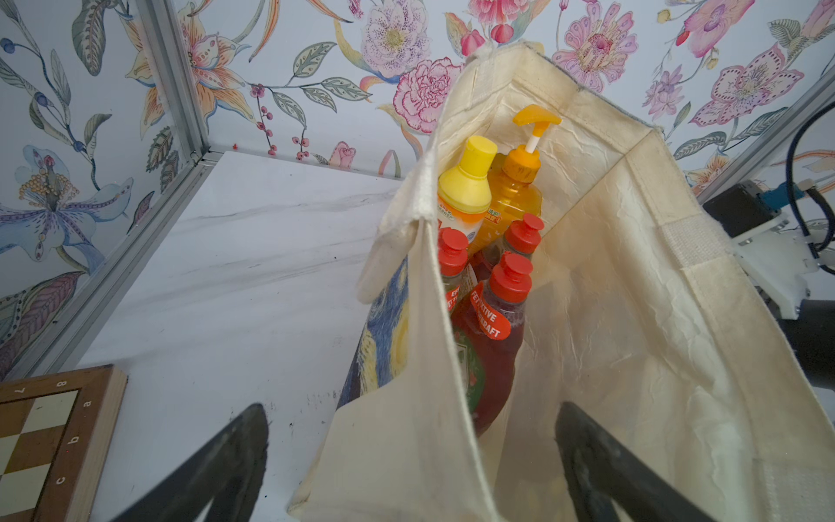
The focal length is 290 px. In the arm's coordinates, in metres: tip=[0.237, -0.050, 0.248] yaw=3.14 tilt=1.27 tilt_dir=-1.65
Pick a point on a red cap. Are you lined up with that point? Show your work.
Red cap: at (511, 283)
Going straight down, the gripper lands at: (350, 517)
Gap right in the picture ≈ 0.082 m
Gap up in the picture ≈ 0.102 m
Picture right, in the arm's axes = (cos(yaw), sin(yaw)) = (cos(3.14), sin(3.14)) = (-1.000, 0.002)
Picture up, in the arm's axes = (-sin(yaw), cos(yaw)) = (-0.002, -1.000)
Move = gap right * picture right + gap up * picture up = 0.082 * (-1.000, 0.002) + 0.102 * (-0.002, -1.000) = (-0.082, -0.102) m
Target = tip + move = (0.237, -0.050) + (-0.082, -0.102) = (0.155, -0.152) m
Distance to move = sqrt((-0.082)^2 + (-0.102)^2) = 0.131 m
Lined up (within 0.02 m)? 0.131 >= 0.02, so no
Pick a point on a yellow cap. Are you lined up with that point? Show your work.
Yellow cap: at (479, 153)
Going straight down, the gripper lands at: (350, 517)
Gap right in the picture ≈ 0.060 m
Gap up in the picture ≈ 0.200 m
Picture right, in the arm's axes = (cos(yaw), sin(yaw)) = (cos(3.14), sin(3.14)) = (-1.000, 0.002)
Picture up, in the arm's axes = (-sin(yaw), cos(yaw)) = (-0.002, -1.000)
Move = gap right * picture right + gap up * picture up = 0.060 * (-1.000, 0.002) + 0.200 * (-0.002, -1.000) = (-0.060, -0.200) m
Target = tip + move = (0.237, -0.050) + (-0.060, -0.200) = (0.177, -0.250) m
Distance to move = sqrt((-0.060)^2 + (-0.200)^2) = 0.209 m
Lined up (within 0.02 m)? 0.209 >= 0.02, so no
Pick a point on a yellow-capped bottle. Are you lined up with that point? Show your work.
Yellow-capped bottle: at (517, 198)
Going straight down, the gripper lands at: (350, 517)
Gap right in the picture ≈ 0.125 m
Gap up in the picture ≈ 0.224 m
Picture right, in the arm's axes = (cos(yaw), sin(yaw)) = (cos(3.14), sin(3.14)) = (-1.000, 0.002)
Picture up, in the arm's axes = (-sin(yaw), cos(yaw)) = (-0.002, -1.000)
Move = gap right * picture right + gap up * picture up = 0.125 * (-1.000, 0.002) + 0.224 * (-0.002, -1.000) = (-0.125, -0.224) m
Target = tip + move = (0.237, -0.050) + (-0.125, -0.224) = (0.112, -0.274) m
Distance to move = sqrt((-0.125)^2 + (-0.224)^2) = 0.257 m
Lined up (within 0.02 m)? 0.257 >= 0.02, so no
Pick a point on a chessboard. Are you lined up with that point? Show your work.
Chessboard: at (74, 417)
Going straight down, the gripper lands at: (350, 517)
Gap right in the picture ≈ -0.231 m
Gap up in the picture ≈ 0.051 m
Picture right, in the arm's axes = (cos(yaw), sin(yaw)) = (cos(3.14), sin(3.14)) = (-1.000, 0.002)
Picture up, in the arm's axes = (-sin(yaw), cos(yaw)) = (-0.002, -1.000)
Move = gap right * picture right + gap up * picture up = -0.231 * (-1.000, 0.002) + 0.051 * (-0.002, -1.000) = (0.231, -0.051) m
Target = tip + move = (0.237, -0.050) + (0.231, -0.051) = (0.468, -0.101) m
Distance to move = sqrt(0.231^2 + (-0.051)^2) = 0.237 m
Lined up (within 0.02 m)? 0.237 >= 0.02, so no
